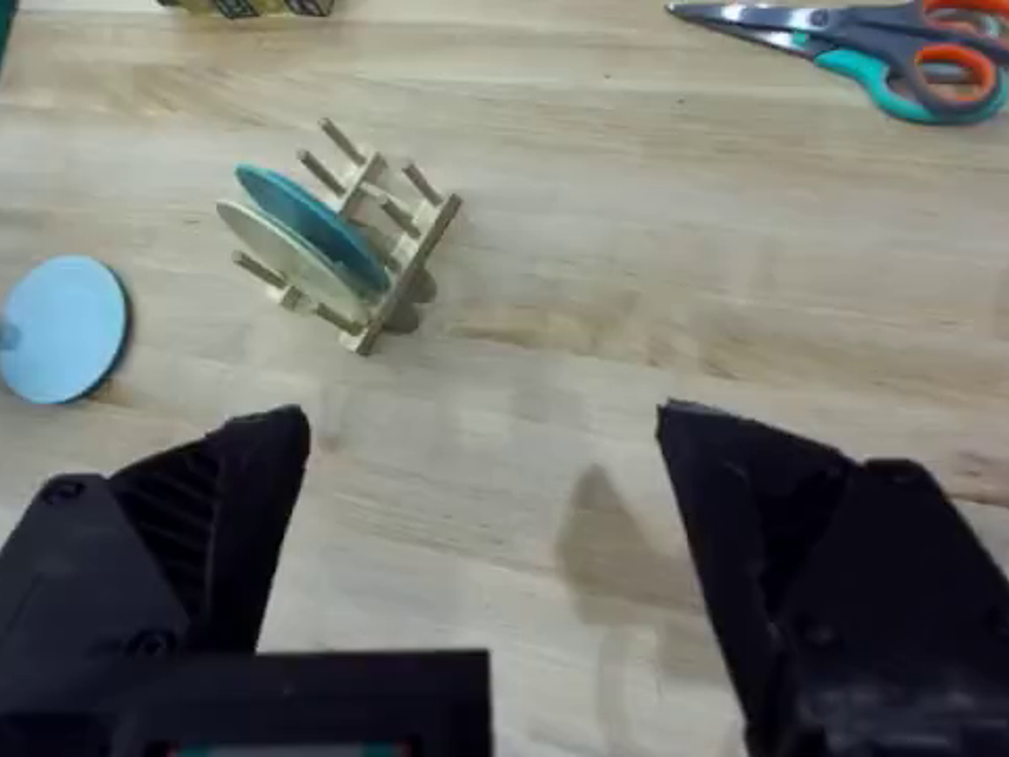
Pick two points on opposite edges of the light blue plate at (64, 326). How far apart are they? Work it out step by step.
Real span ≈ 11.6 cm
Edges: (63, 257), (63, 402)
Apparent span = 402 - 257 = 145 px
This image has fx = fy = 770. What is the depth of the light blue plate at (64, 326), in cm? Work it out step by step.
Depth = focal length · real span / apparent span = 770 · 11.6 / 145 = 61.6 cm
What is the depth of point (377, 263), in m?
0.46
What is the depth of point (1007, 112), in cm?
44.7
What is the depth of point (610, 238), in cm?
49.2
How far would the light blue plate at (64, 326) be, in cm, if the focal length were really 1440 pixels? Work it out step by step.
Depth = focal length · real span / apparent span = 1440 · 11.6 / 145 = 115.2 cm
